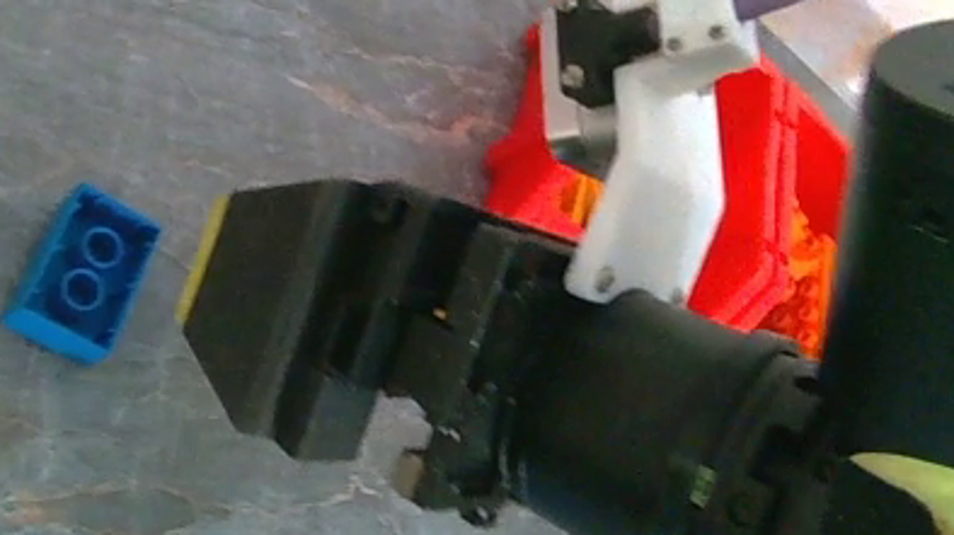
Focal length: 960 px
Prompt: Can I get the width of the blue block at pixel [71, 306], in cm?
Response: approx. 3.4 centimeters

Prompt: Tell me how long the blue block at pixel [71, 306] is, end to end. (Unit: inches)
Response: approx. 2.0 inches

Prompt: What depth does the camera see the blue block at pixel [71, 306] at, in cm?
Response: approx. 29.4 centimeters

